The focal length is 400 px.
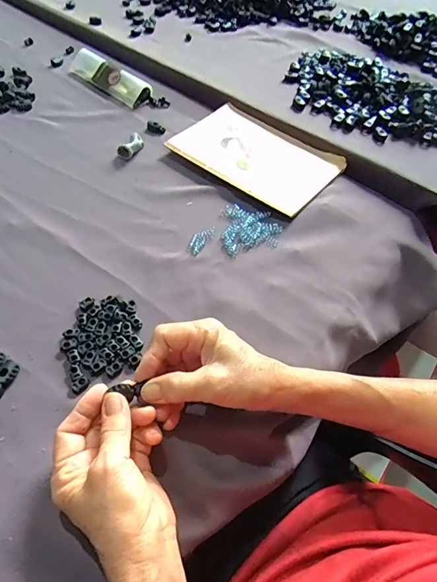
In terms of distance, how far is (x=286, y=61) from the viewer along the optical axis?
699 millimetres

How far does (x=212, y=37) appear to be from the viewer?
2.432 ft

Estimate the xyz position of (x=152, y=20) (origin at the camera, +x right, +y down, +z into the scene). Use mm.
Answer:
(-126, -520, 763)

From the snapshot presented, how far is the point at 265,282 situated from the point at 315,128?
0.936 feet

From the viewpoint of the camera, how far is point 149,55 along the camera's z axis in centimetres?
68.1

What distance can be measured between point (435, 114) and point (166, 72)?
0.432 meters

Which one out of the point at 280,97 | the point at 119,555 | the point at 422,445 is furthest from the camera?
the point at 280,97

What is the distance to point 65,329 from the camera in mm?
380

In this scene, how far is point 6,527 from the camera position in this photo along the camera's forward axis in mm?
277

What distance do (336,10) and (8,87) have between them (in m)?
0.691

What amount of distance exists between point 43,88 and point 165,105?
0.197m

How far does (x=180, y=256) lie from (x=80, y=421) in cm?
21.2

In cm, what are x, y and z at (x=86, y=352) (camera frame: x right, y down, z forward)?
(-12.1, 5.6, 36.2)

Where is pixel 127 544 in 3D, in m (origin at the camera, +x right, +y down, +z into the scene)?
(-0.053, 0.148, 0.231)

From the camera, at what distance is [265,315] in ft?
1.289

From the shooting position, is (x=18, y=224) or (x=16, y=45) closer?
(x=18, y=224)

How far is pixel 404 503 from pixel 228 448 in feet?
0.590

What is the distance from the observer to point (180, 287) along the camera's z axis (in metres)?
0.415

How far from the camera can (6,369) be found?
0.346m

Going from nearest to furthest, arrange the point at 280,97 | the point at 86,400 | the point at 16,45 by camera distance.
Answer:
1. the point at 86,400
2. the point at 280,97
3. the point at 16,45

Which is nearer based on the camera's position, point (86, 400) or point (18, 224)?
point (86, 400)

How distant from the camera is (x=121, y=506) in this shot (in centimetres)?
23.9
